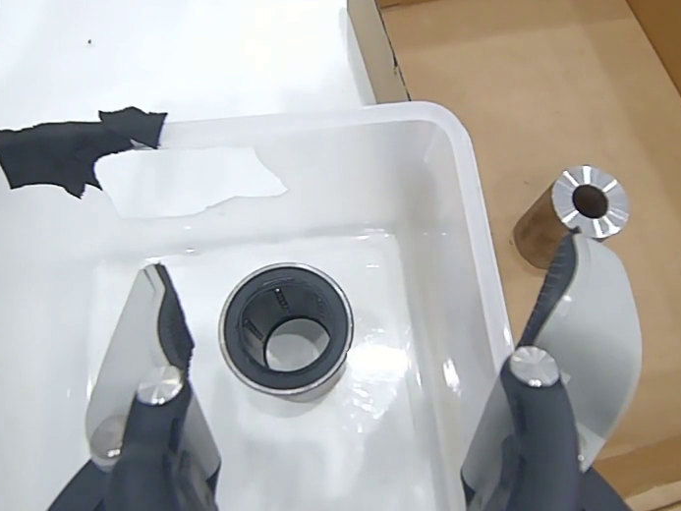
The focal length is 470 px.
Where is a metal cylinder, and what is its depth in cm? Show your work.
Position in the image: (584, 200)
Edges: (514, 240), (621, 186)
Size in the image = sqrt((621 - 514)**2 + (240 - 186)**2) = 120 px
Real size ~ 6.0 cm
Distance = focal length * real size / size in the image = 470 * 6.0 / 120 = 23.5 cm
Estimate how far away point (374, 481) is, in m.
0.227
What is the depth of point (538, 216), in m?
0.234
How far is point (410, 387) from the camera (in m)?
0.241
